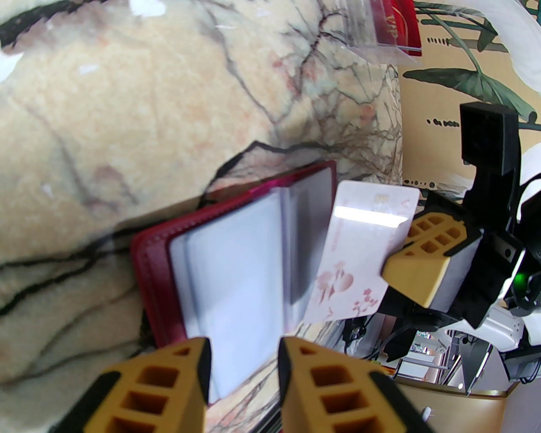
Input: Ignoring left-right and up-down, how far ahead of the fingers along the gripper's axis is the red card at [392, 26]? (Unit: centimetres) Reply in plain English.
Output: Approximately 20.1 centimeters.
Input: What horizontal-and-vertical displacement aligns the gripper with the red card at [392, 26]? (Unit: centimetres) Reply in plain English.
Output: 16.4 centimeters right and 15.2 centimeters up to line up with the red card at [392, 26].
